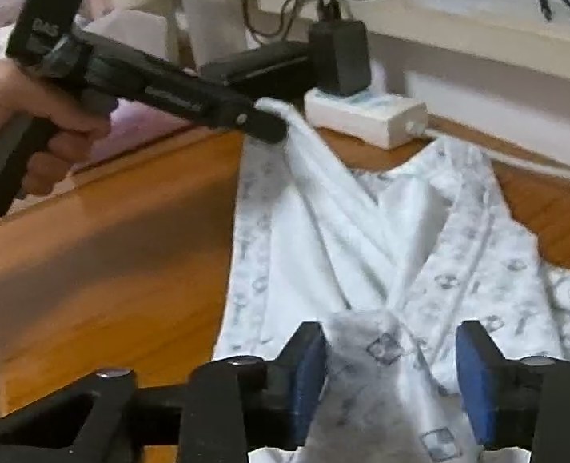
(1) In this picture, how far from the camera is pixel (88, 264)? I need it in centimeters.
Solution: ~42.6 centimeters
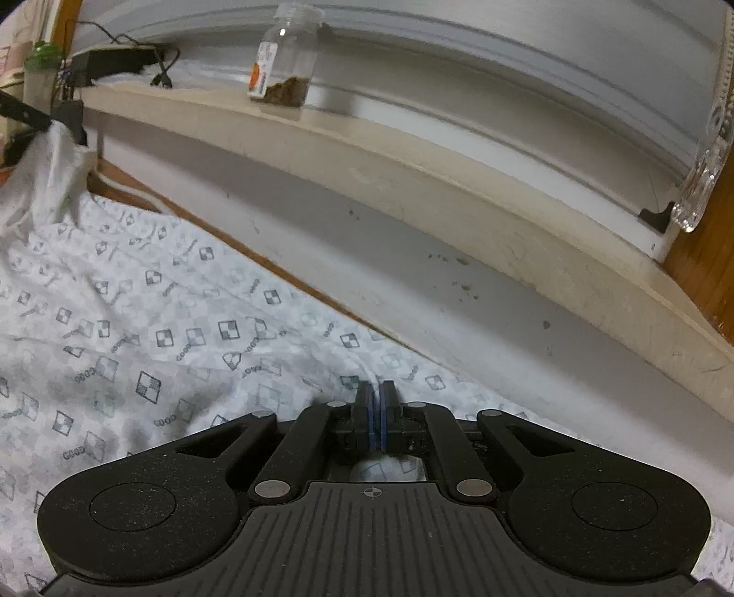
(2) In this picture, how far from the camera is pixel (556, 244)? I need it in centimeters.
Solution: ~12.0 centimeters
